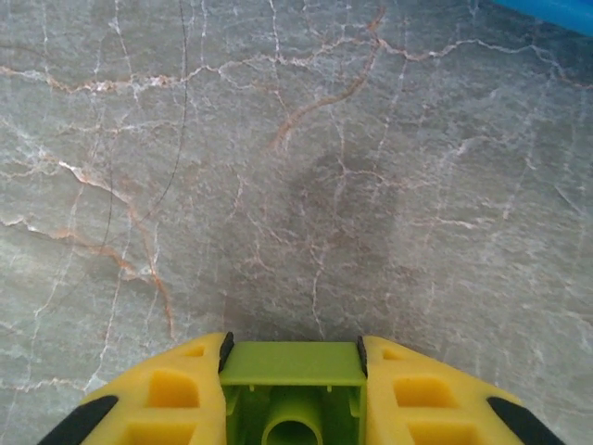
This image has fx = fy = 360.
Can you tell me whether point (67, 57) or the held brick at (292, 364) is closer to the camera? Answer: The held brick at (292, 364), by the look of it.
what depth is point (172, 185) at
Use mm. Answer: Depth: 101 millimetres.
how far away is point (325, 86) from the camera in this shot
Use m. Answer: Around 0.095 metres.
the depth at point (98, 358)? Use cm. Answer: Around 10.7 centimetres.
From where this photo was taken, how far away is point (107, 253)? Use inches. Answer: 4.1 inches, roughly.
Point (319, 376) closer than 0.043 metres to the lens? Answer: no
